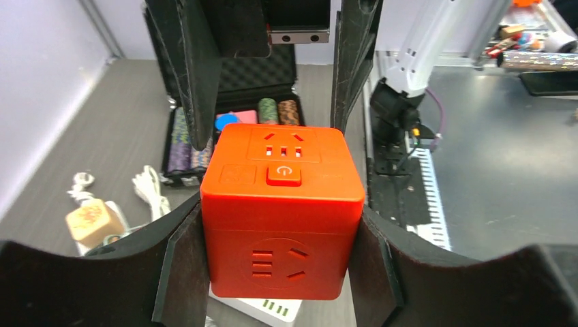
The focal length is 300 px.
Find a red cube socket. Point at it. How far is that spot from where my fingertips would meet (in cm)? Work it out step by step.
Where the fingertips would meet: at (282, 200), depth ≈ 14.9 cm
Red cube socket: at (283, 193), depth ≈ 10.2 cm
Forward = object depth − fingertip depth = 10.2 − 14.9 = -4.7 cm
Right of the fingertips ≈ 0.1 cm
Down from the fingertips ≈ -0.8 cm
Distance = √(forward² + right² + down²) = √((-4.7)² + 0.1² + (-0.8)²) = 4.8 cm
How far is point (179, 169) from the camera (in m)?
0.57
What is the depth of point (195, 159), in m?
0.57
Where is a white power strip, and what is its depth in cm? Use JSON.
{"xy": [275, 313], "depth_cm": 41.9}
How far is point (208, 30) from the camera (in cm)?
18.8
